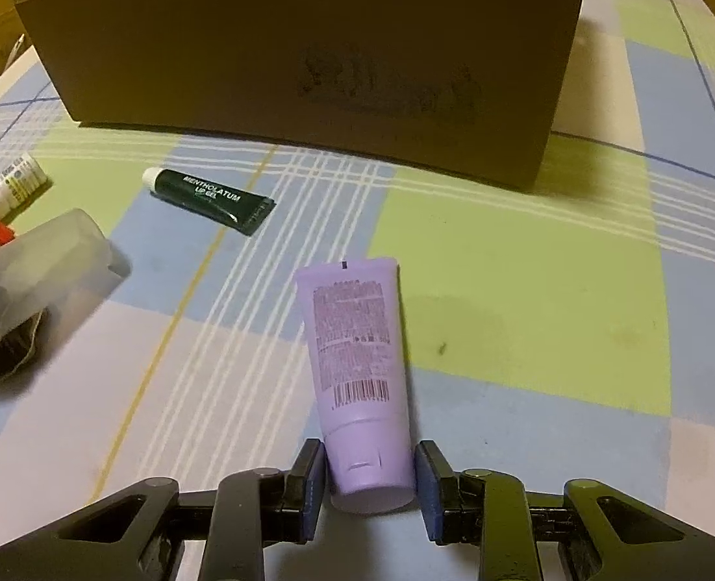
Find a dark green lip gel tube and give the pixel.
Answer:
[208, 200]

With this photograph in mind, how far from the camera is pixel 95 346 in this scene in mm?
207

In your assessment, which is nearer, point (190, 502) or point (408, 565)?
point (190, 502)

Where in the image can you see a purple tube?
(362, 354)

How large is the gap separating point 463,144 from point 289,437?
0.161m

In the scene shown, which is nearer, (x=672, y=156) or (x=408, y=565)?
(x=408, y=565)

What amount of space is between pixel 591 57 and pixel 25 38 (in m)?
1.216

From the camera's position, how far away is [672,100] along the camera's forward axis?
0.291m

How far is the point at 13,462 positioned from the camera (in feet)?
0.569

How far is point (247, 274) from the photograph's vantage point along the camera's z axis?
0.225 metres

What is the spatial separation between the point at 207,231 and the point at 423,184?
0.115 metres

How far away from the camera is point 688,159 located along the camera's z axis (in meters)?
0.255

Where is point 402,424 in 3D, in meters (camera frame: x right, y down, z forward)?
(0.014, 0.040, 0.140)

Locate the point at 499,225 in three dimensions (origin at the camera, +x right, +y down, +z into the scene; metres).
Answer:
(0.070, -0.033, 0.231)

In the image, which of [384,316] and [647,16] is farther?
[647,16]

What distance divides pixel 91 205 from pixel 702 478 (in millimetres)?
353

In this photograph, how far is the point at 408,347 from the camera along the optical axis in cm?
19.7

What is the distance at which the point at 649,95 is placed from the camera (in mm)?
293

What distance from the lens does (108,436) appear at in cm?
18.1

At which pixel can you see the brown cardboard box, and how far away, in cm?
(305,75), 22.8 cm
